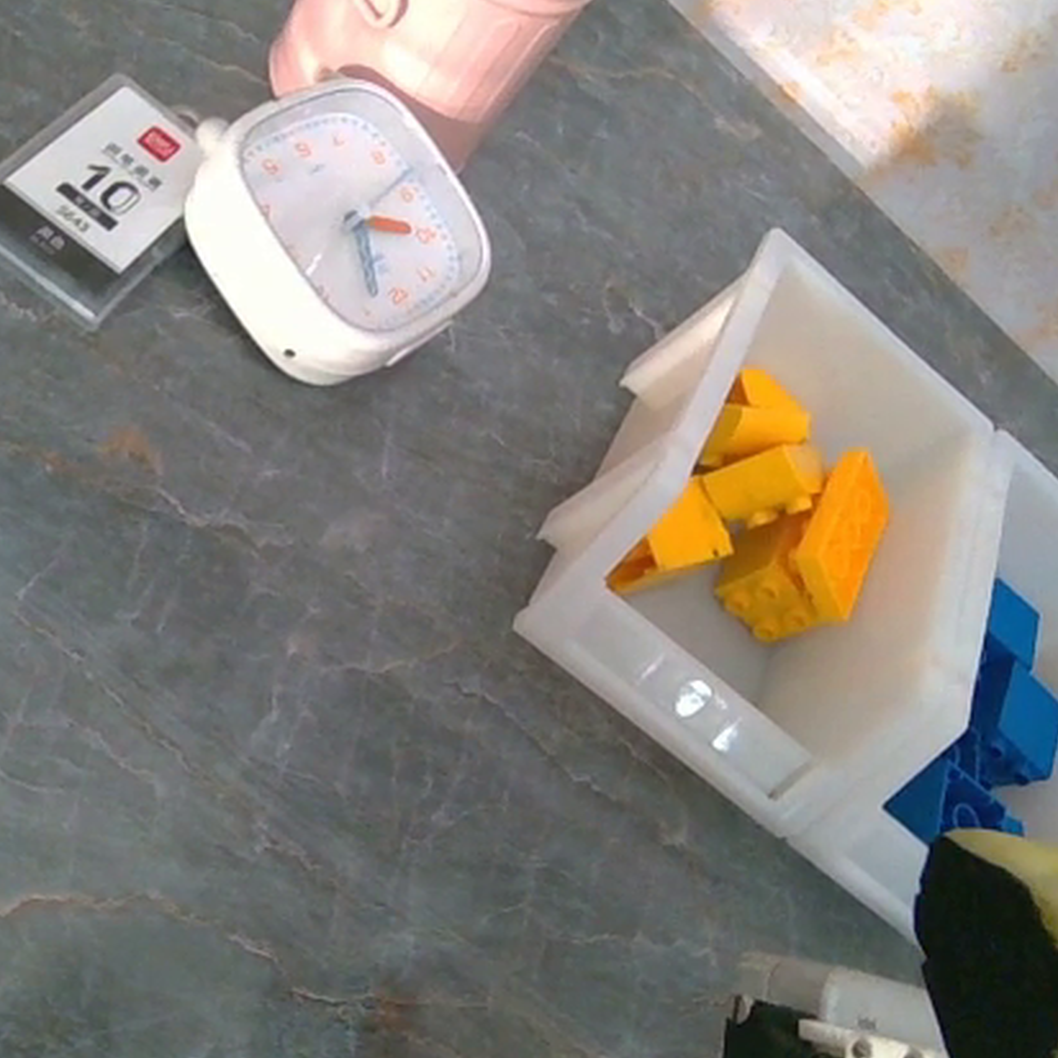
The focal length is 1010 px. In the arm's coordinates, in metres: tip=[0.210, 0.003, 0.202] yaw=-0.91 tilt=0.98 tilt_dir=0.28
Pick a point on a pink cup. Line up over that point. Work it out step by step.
Pink cup: at (419, 1)
Spot straight below the gripper: (49, 948)
Error right in the image ~ 0.065 m
Error up in the image ~ 0.284 m
Image right, in the arm's axes = (cos(yaw), sin(yaw)) = (cos(-0.91), sin(-0.91)) = (0.614, -0.790)
Image up, in the arm's axes = (-sin(yaw), cos(yaw)) = (0.790, 0.614)
Move = error right * image right + error up * image up = 0.065 * (0.614, -0.790) + 0.284 * (0.790, 0.614) = (0.264, 0.123) m
Goal = tip + move = (0.210, 0.003) + (0.264, 0.123) = (0.474, 0.126) m
Distance to move = sqrt(0.264**2 + 0.123**2) = 0.291 m
Already lined up (within 0.02 m)? 0.291 >= 0.02, so no
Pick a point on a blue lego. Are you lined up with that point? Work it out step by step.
Blue lego: at (1013, 617)
Spot straight below the gripper: (49, 948)
Error right in the image ~ 0.369 m
Error up in the image ~ 0.130 m
Image right, in the arm's axes = (cos(yaw), sin(yaw)) = (cos(-0.91), sin(-0.91)) = (0.614, -0.790)
Image up, in the arm's axes = (-sin(yaw), cos(yaw)) = (0.790, 0.614)
Move = error right * image right + error up * image up = 0.369 * (0.614, -0.790) + 0.130 * (0.790, 0.614) = (0.329, -0.212) m
Goal = tip + move = (0.210, 0.003) + (0.329, -0.212) = (0.539, -0.209) m
Distance to move = sqrt(0.329**2 + (-0.212)**2) = 0.391 m
Lined up (within 0.02 m)? 0.391 >= 0.02, so no
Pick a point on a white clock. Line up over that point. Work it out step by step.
White clock: at (340, 237)
Spot straight below the gripper: (49, 948)
Error right in the image ~ 0.059 m
Error up in the image ~ 0.219 m
Image right, in the arm's axes = (cos(yaw), sin(yaw)) = (cos(-0.91), sin(-0.91)) = (0.614, -0.790)
Image up, in the arm's axes = (-sin(yaw), cos(yaw)) = (0.790, 0.614)
Move = error right * image right + error up * image up = 0.059 * (0.614, -0.790) + 0.219 * (0.790, 0.614) = (0.209, 0.088) m
Goal = tip + move = (0.210, 0.003) + (0.209, 0.088) = (0.419, 0.091) m
Distance to move = sqrt(0.209**2 + 0.088**2) = 0.227 m
Already lined up (within 0.02 m)? 0.227 >= 0.02, so no
